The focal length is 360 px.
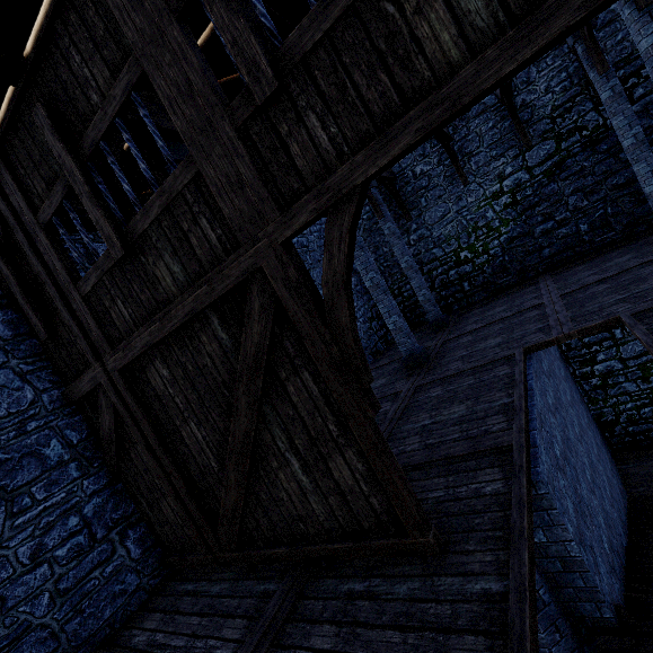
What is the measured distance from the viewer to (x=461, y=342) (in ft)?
30.5

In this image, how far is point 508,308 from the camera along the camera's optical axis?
10141mm

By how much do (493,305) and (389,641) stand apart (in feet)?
34.6

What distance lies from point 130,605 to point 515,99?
1535 cm

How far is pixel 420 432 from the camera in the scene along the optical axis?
5.63 m

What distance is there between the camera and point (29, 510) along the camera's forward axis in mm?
4491

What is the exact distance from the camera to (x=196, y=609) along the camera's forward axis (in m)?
4.18

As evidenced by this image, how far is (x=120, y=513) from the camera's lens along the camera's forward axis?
521 centimetres

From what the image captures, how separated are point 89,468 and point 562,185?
14.0 m

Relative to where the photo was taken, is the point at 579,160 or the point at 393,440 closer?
the point at 393,440

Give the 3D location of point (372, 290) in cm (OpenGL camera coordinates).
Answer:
(116, 90, -906)

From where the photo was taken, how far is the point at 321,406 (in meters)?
3.23

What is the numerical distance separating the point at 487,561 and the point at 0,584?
17.2ft

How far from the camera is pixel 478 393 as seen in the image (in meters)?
5.90

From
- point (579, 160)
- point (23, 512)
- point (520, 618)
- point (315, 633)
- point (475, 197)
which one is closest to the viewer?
point (520, 618)

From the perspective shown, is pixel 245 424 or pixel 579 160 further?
pixel 579 160

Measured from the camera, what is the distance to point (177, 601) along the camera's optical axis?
455 cm

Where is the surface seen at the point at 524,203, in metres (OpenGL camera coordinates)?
(6.59, 4.07, -12.06)

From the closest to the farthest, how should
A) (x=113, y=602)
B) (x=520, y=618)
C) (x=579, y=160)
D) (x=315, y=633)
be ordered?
1. (x=520, y=618)
2. (x=315, y=633)
3. (x=113, y=602)
4. (x=579, y=160)

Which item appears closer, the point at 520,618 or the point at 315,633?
the point at 520,618

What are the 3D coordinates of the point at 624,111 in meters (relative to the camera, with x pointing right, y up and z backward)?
(6.95, 5.02, -8.51)

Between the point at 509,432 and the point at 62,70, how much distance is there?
19.9 ft

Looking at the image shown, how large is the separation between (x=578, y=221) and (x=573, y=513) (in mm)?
10303
